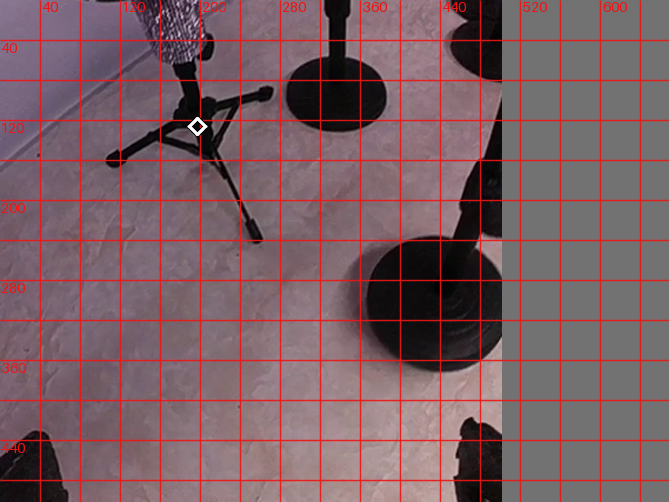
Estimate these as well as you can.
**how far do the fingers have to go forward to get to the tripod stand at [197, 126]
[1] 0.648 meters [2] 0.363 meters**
2

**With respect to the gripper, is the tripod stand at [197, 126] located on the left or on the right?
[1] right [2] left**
2

